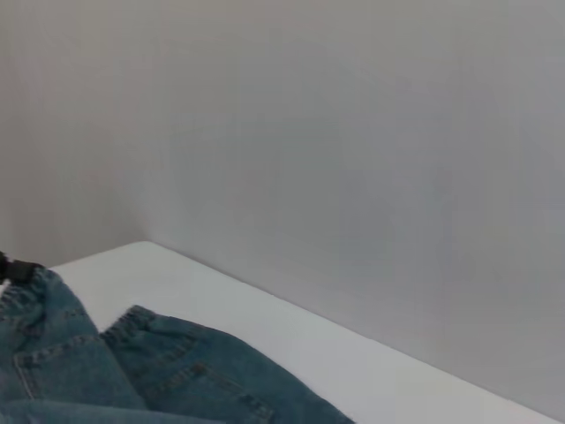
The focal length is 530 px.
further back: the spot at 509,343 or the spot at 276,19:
The spot at 276,19.
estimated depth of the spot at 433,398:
453 millimeters.
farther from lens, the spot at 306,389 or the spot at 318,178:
The spot at 318,178.
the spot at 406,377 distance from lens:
482 millimeters.
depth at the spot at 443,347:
478 millimeters.
